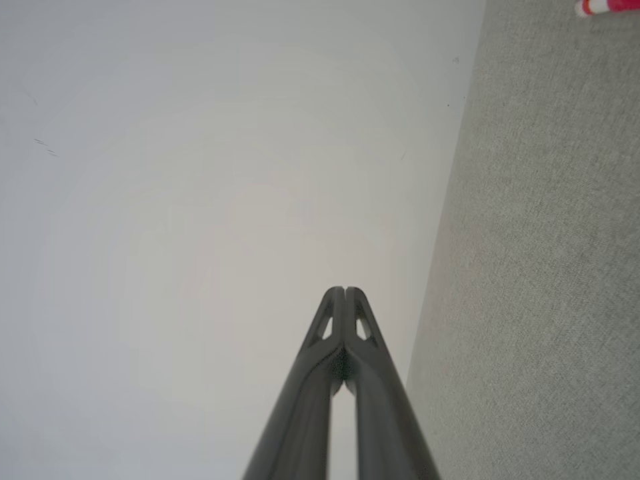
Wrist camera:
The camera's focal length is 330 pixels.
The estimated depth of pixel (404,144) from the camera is 57 cm.
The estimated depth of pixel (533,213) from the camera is 19 cm.
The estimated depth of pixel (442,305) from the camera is 33 cm.
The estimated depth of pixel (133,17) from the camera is 47 cm.
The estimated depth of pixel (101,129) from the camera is 52 cm.
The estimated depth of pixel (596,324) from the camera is 14 cm.
